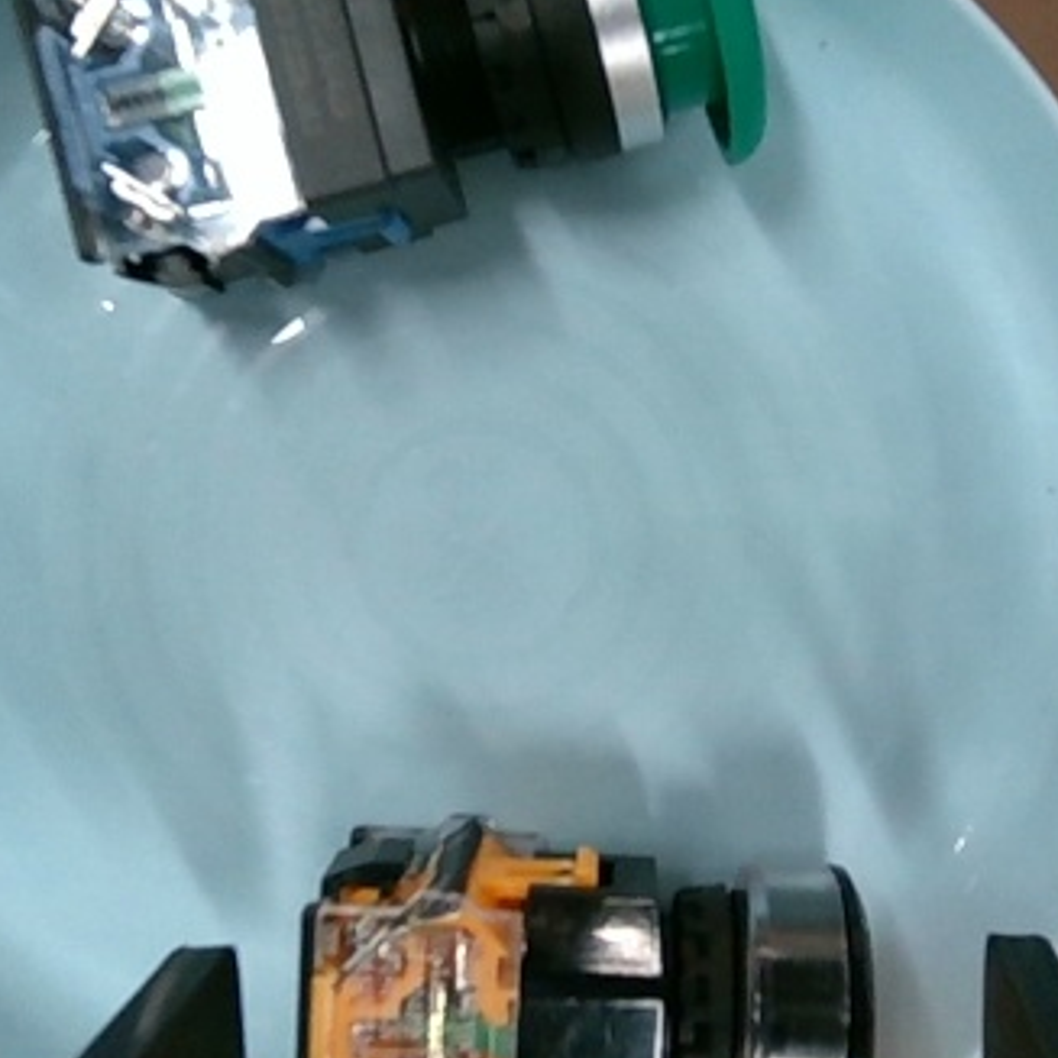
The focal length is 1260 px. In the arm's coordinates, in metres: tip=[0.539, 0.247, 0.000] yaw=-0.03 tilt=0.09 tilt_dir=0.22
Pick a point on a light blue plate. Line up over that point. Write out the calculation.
Light blue plate: at (700, 512)
Spot straight below the gripper: (620, 966)
Error right in the image ≈ 0.012 m
Error up in the image ≈ 0.058 m
Image right, in the arm's axes = (cos(yaw), sin(yaw)) = (cos(-0.03), sin(-0.03)) = (1.000, -0.030)
Image up, in the arm's axes = (-sin(yaw), cos(yaw)) = (0.030, 1.000)
Move = error right * image right + error up * image up = 0.012 * (1.000, -0.030) + 0.058 * (0.030, 1.000) = (0.014, 0.058) m
Goal = tip + move = (0.539, 0.247) + (0.014, 0.058) = (0.553, 0.305) m
Length of the move = sqrt(0.014^2 + 0.058^2) = 0.060 m
Lined up to begin with (within 0.02 m)? 0.060 >= 0.02, so no
